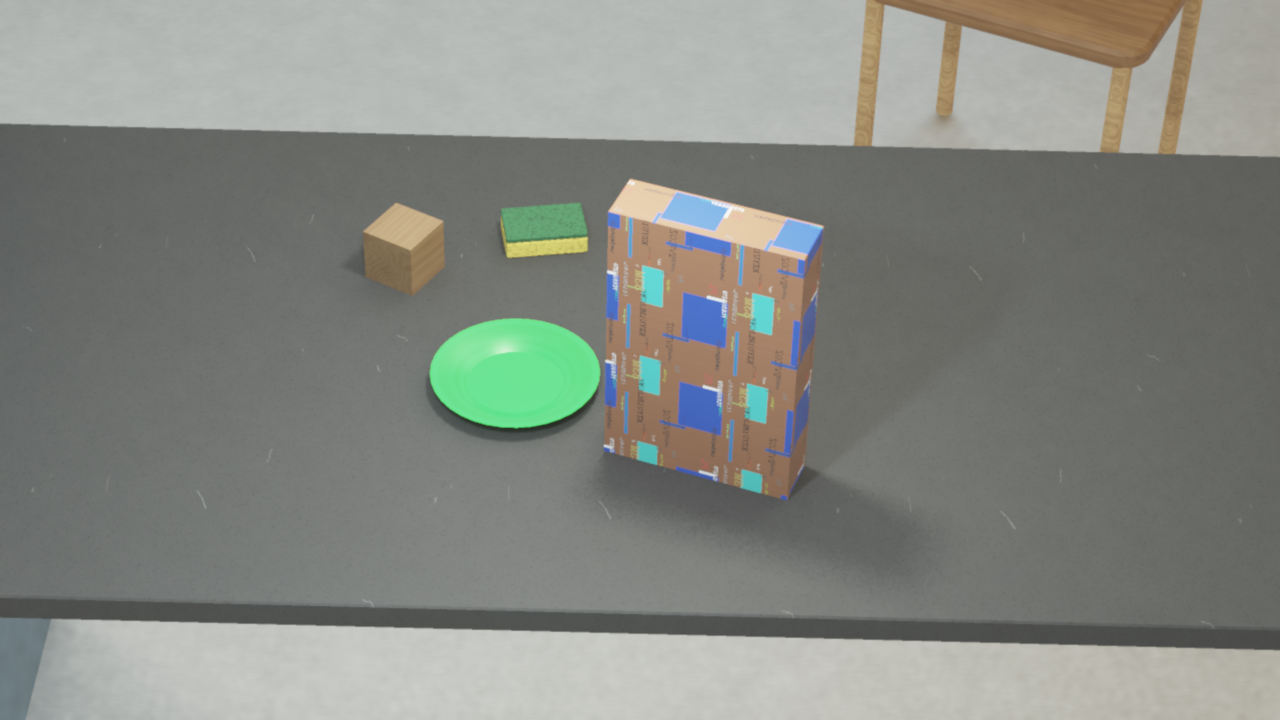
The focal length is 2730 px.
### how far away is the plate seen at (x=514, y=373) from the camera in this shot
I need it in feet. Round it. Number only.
9

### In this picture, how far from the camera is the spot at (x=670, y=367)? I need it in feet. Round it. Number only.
9

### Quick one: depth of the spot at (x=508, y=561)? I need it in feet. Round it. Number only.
8

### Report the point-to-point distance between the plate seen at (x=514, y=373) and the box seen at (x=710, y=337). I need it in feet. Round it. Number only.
1

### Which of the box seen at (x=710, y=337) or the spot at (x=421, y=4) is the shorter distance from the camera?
box seen at (x=710, y=337)

